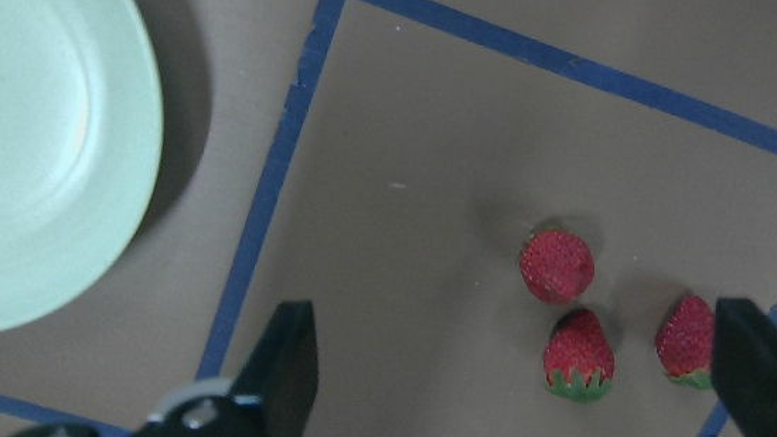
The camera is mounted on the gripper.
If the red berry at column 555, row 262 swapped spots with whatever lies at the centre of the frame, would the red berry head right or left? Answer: left
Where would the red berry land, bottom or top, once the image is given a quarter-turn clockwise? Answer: bottom
